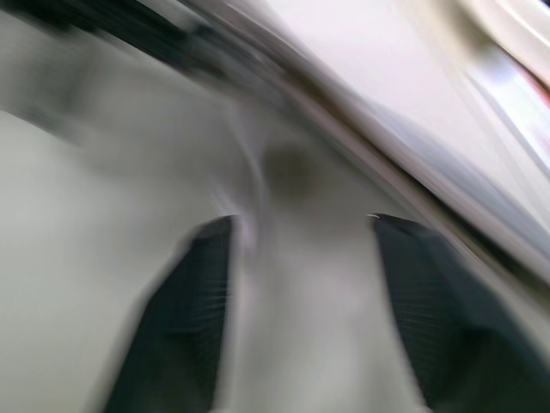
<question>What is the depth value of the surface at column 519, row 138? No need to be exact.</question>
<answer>0.27 m.</answer>
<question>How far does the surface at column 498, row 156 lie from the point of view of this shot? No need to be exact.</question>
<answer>0.25 m.</answer>
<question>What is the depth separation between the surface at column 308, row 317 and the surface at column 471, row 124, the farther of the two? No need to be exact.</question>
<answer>0.14 m.</answer>
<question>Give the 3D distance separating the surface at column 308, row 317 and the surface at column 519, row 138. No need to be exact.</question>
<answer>0.26 m.</answer>
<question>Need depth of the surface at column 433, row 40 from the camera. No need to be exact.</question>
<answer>0.29 m.</answer>
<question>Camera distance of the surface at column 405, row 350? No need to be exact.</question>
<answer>0.08 m.</answer>
